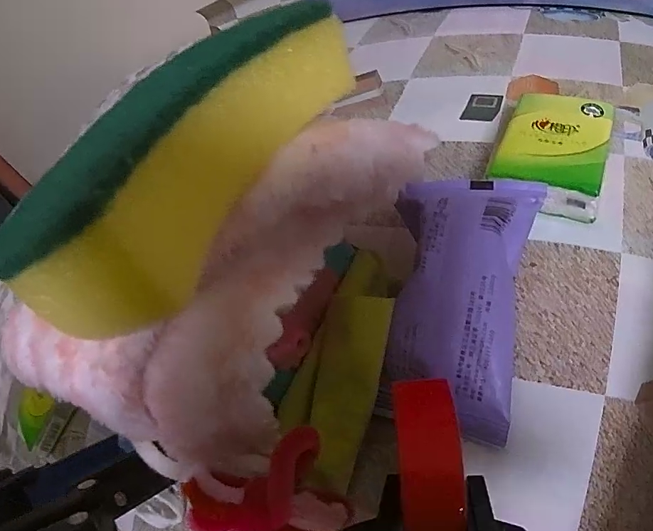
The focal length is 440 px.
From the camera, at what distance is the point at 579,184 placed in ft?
0.492

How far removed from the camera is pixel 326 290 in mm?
164

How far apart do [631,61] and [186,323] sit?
0.283 meters

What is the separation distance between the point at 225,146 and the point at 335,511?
0.105 metres

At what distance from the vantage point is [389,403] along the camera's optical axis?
150mm

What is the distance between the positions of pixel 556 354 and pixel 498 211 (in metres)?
0.057

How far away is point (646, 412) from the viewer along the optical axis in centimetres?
11.4

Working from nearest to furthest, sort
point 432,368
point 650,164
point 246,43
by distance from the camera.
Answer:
point 246,43, point 432,368, point 650,164

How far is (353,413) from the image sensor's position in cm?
14.0

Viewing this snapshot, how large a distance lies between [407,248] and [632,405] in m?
0.116

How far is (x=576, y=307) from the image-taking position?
0.480ft

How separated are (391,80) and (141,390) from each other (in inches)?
9.95

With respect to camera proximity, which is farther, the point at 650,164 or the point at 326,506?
the point at 650,164

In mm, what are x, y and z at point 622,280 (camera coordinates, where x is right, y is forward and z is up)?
(113, 143, -1)

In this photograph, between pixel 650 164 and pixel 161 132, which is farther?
pixel 650 164

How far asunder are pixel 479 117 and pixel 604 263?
0.114 metres

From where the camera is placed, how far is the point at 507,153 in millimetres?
171

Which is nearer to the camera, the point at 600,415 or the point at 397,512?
the point at 397,512

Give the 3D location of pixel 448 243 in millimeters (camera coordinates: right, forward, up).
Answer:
(41, 147, 8)

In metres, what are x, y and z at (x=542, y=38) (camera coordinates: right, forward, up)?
(0.133, 0.250, 0.168)

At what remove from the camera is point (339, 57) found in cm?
11.0

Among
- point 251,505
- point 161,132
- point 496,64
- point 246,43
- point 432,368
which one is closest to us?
point 161,132

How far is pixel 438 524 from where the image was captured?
0.280 feet
